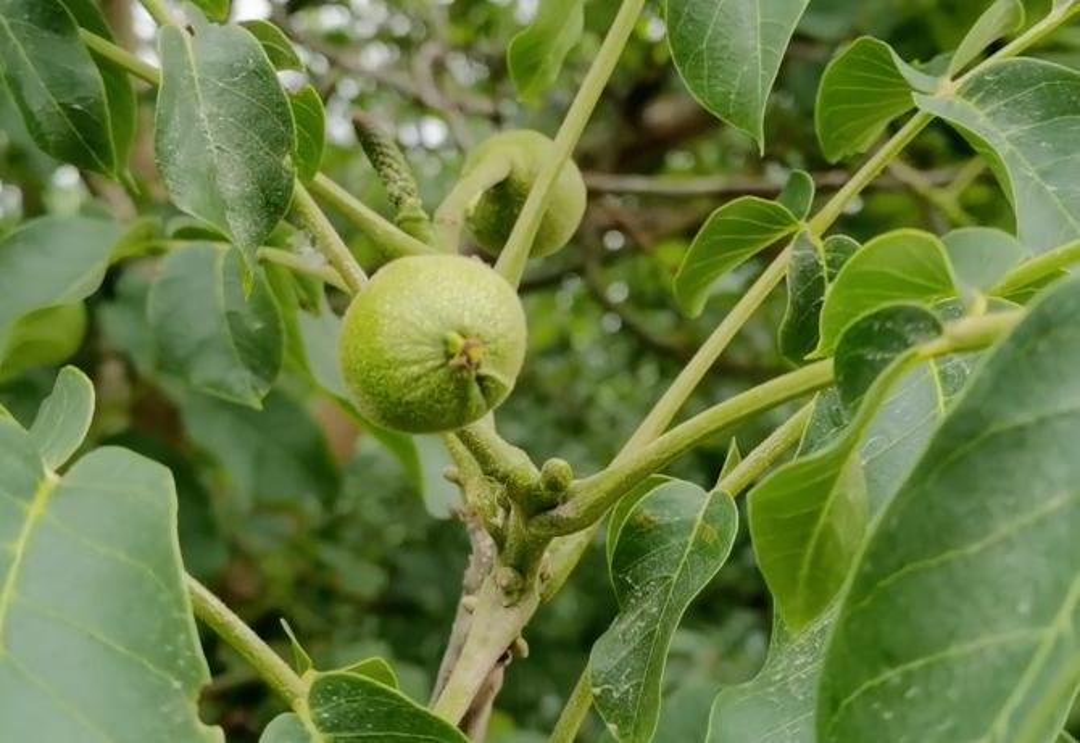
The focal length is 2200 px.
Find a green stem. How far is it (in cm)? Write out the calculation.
Pixel: (674, 447)
Edge pixels: (532, 527), (829, 360)
Size in the image = √((829 − 532)² + (527 − 360)²) = 341 px
True size ≈ 6.9 cm
Distance = focal length × true size ÷ size in the image = 2200 × 6.9 ÷ 341 = 44.5 cm
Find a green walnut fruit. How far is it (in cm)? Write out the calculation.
Pixel: (432, 344)
Edge pixels: (352, 395), (513, 290)
Size in the image = √((513 − 352)² + (395 − 290)²) = 192 px
True size ≈ 3.9 cm
Distance = focal length × true size ÷ size in the image = 2200 × 3.9 ÷ 192 = 44.7 cm
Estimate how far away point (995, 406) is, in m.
0.350
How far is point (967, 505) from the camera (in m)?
0.349
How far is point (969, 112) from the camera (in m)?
0.484
